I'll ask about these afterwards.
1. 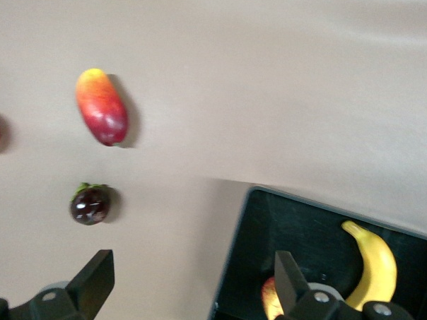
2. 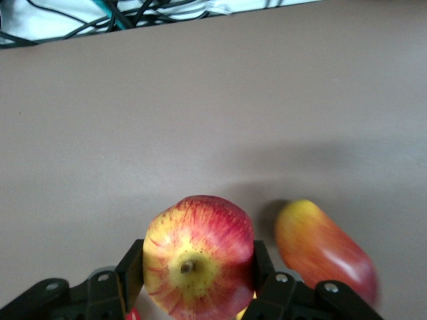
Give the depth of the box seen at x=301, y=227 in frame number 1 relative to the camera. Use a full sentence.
The box seen at x=301, y=227 in frame number 1 sits 42.5 centimeters from the camera.

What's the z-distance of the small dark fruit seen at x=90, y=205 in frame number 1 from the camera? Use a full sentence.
The depth at the small dark fruit seen at x=90, y=205 in frame number 1 is 41.4 centimeters.

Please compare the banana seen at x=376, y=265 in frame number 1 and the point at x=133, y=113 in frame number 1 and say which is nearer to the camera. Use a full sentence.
For the banana seen at x=376, y=265 in frame number 1 versus the point at x=133, y=113 in frame number 1, closer to the camera is the banana seen at x=376, y=265 in frame number 1.

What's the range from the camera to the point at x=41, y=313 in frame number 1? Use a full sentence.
The point at x=41, y=313 in frame number 1 sits 9.3 centimeters from the camera.

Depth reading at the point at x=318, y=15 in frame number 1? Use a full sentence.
The range from the camera to the point at x=318, y=15 in frame number 1 is 40.7 centimeters.

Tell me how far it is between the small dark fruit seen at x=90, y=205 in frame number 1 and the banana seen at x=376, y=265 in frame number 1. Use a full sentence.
Going straight from the small dark fruit seen at x=90, y=205 in frame number 1 to the banana seen at x=376, y=265 in frame number 1 covers 42.5 centimeters.

